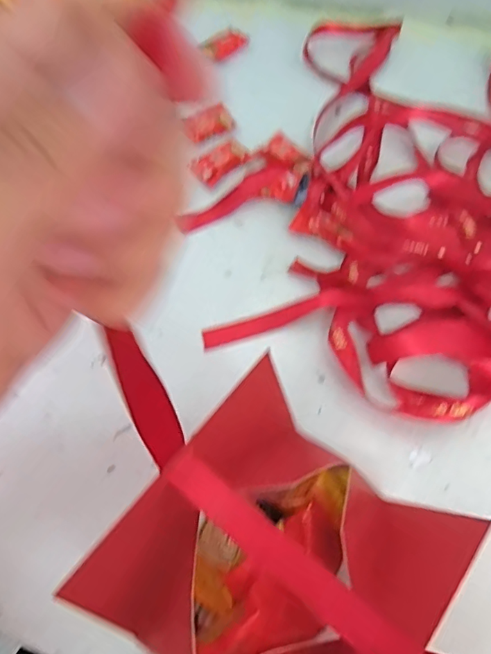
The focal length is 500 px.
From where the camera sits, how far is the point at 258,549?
269 millimetres

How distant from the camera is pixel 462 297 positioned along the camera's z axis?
399mm

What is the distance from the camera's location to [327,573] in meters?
0.265

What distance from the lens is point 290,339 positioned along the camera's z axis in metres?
0.387

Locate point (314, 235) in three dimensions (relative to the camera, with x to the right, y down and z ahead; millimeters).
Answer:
(60, -79, 432)

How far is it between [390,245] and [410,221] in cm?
3.3

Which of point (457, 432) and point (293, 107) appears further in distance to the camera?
point (293, 107)

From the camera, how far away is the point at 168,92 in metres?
0.099

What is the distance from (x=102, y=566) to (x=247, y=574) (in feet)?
0.246

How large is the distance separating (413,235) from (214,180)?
7.30 inches

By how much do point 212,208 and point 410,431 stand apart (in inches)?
9.97

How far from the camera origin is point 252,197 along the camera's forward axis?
17.86 inches

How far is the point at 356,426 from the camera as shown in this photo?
1.164 ft

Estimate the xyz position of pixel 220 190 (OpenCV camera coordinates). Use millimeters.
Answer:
(-23, -125, 455)

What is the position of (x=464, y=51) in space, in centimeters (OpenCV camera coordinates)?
(25.2, -31.7, 57.6)

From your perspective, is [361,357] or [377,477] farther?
[361,357]

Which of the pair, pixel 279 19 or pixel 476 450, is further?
pixel 279 19

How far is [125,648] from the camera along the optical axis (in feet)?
0.954

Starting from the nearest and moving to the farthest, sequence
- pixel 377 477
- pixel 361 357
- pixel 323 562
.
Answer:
pixel 323 562 < pixel 377 477 < pixel 361 357

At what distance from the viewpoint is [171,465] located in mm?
252

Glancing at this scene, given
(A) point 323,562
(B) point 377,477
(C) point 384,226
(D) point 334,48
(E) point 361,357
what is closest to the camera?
(A) point 323,562

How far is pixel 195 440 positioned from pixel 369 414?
0.152 m

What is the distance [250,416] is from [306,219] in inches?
8.09
